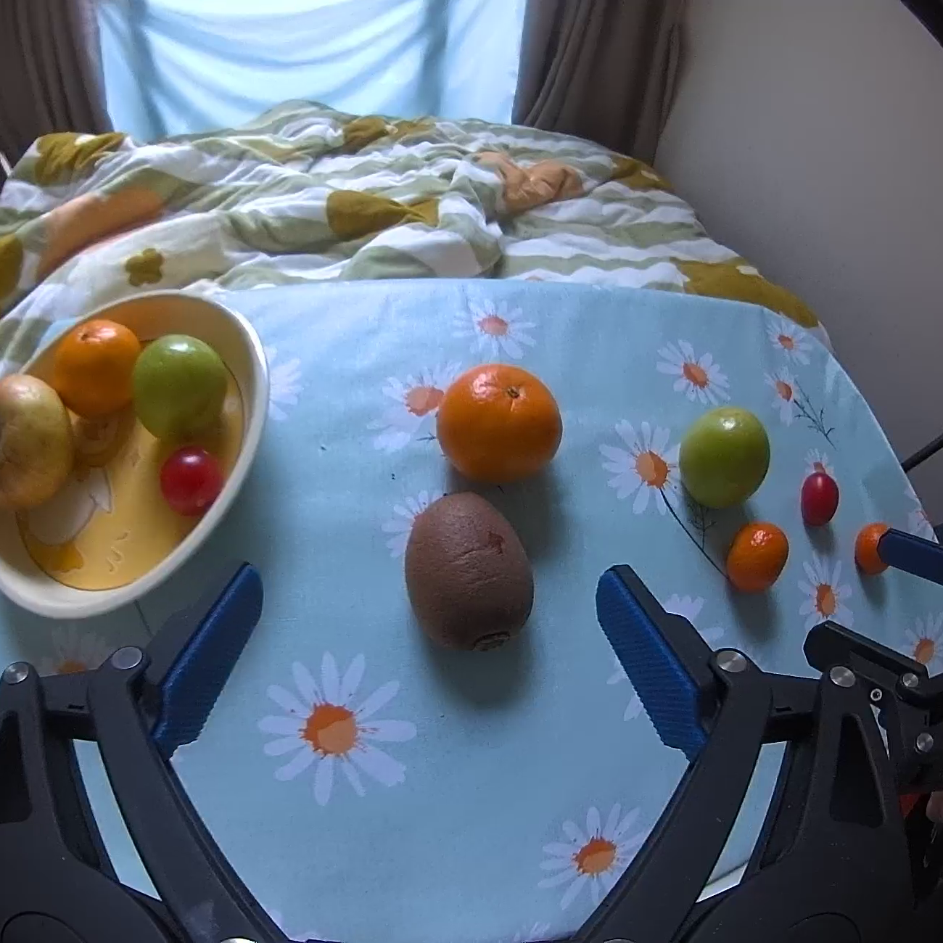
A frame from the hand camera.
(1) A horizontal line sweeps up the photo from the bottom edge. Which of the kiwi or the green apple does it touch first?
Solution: the kiwi
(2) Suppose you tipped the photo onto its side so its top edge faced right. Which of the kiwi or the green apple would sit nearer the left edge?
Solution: the kiwi
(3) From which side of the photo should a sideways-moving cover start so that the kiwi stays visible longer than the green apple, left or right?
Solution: left
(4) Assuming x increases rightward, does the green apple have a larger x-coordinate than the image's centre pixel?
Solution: no
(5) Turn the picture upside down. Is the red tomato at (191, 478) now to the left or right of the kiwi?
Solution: right
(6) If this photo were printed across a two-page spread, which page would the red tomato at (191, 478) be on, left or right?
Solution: left
